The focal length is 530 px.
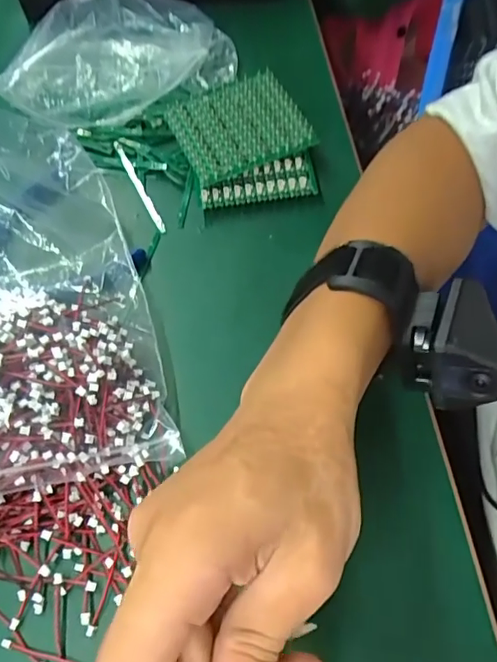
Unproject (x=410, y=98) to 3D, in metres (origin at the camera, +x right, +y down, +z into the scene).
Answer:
(0.264, -0.379, 0.884)

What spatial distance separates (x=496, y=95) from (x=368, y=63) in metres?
1.153

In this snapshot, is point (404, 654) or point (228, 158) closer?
point (404, 654)

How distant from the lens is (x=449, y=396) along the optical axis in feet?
0.733

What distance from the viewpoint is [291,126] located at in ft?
1.246

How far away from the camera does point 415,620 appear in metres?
0.238

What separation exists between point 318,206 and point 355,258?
14.9 cm

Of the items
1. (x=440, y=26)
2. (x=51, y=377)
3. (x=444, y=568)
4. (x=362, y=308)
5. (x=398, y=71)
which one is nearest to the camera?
(x=362, y=308)

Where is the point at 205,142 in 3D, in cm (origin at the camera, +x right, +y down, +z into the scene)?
(-3.0, -13.3, 38.2)

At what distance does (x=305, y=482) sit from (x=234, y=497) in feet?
0.084

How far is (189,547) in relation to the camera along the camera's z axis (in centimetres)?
14.8

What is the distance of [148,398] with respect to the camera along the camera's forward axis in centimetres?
29.4

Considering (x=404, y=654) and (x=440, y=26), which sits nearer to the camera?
(x=404, y=654)

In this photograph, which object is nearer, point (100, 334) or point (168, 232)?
point (100, 334)

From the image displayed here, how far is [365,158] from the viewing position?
2.738 ft

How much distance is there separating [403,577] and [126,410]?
0.531 feet

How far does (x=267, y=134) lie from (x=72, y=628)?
32.5 cm

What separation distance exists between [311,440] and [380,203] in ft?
0.656

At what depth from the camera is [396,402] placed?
26.8cm

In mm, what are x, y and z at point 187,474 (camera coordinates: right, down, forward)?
(-20, 47, 171)

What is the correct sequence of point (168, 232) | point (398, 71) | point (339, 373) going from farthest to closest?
point (398, 71) > point (168, 232) > point (339, 373)

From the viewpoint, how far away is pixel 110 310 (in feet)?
1.084

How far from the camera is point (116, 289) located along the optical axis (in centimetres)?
33.5
